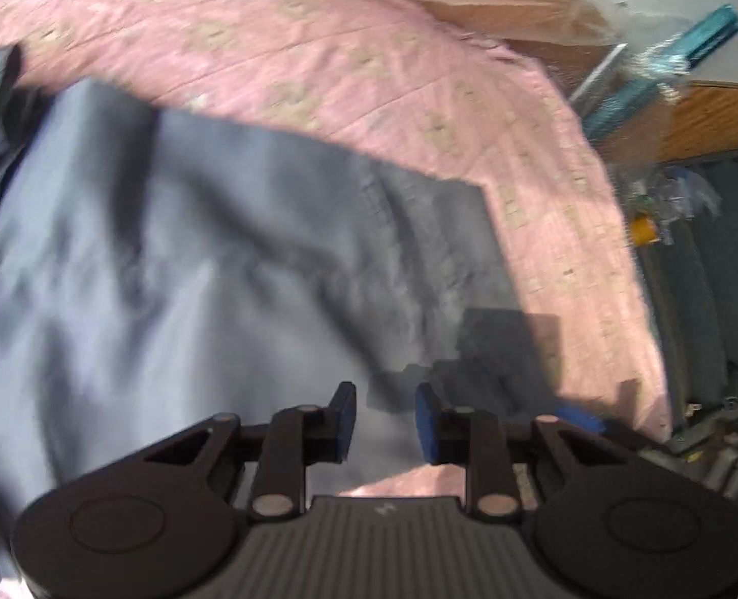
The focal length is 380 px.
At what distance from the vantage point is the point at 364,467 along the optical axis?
0.229m

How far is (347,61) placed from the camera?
34.9cm

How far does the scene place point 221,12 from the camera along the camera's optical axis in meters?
0.283

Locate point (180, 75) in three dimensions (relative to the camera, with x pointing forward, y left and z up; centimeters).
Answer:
(24.4, 15.9, 18.6)

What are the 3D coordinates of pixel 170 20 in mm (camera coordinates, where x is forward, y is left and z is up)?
(251, 197, 271)

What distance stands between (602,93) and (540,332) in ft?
2.227

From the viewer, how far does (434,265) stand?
0.315 m

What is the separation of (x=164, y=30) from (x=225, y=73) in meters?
0.091

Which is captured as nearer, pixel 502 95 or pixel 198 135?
pixel 198 135

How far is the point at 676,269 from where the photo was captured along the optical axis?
1225 millimetres

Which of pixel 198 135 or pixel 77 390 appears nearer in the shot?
pixel 77 390

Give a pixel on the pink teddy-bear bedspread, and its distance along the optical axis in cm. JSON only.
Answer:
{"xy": [384, 78], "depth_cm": 37.0}

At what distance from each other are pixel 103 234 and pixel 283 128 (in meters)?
0.170

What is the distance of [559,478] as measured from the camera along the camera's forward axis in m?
0.066

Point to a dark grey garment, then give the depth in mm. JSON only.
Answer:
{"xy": [206, 266], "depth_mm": 204}

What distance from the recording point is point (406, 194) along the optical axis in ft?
1.038

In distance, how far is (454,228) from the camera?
340mm

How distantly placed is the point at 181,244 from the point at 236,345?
0.223 feet

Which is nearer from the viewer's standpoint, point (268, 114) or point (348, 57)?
point (268, 114)
